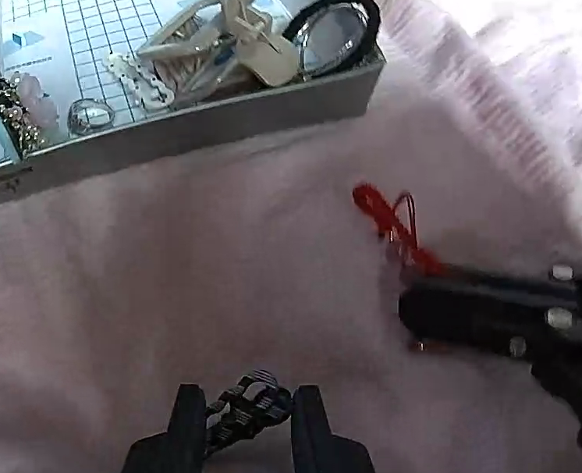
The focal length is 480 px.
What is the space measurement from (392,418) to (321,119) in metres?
0.126

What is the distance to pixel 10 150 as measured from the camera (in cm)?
13.8

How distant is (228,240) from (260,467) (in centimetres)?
7.7

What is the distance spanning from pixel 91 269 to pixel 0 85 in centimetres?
7.8

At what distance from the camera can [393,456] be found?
0.408 ft

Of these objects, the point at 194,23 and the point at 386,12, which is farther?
the point at 386,12

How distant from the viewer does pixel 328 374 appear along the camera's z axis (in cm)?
14.1

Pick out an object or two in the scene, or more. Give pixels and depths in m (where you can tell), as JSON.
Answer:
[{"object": "black hair tie", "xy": [335, 33]}, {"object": "grey tray", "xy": [164, 142], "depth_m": 0.172}, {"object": "pink bedspread", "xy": [8, 337], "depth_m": 0.132}, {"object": "small ring", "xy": [90, 115]}, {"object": "black-and-white link bracelet", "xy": [253, 403]}]

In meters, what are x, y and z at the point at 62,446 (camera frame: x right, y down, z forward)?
(-0.065, 0.060, 0.117)

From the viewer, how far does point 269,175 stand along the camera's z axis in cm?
18.1

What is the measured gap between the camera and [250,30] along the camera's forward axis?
0.177m

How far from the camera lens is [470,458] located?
12.6 centimetres

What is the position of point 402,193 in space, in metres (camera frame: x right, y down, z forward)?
(0.044, -0.017, 0.183)

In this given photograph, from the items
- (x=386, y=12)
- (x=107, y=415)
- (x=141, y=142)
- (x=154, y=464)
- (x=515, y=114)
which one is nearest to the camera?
(x=154, y=464)

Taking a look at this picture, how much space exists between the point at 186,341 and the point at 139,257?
0.034 metres

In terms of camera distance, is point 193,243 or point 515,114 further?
point 515,114

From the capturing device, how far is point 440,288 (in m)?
0.129

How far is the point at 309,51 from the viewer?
0.752 feet
